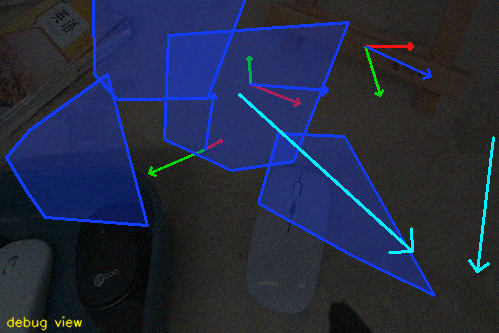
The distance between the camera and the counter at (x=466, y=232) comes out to 25 cm.
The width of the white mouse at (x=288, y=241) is 6 cm.
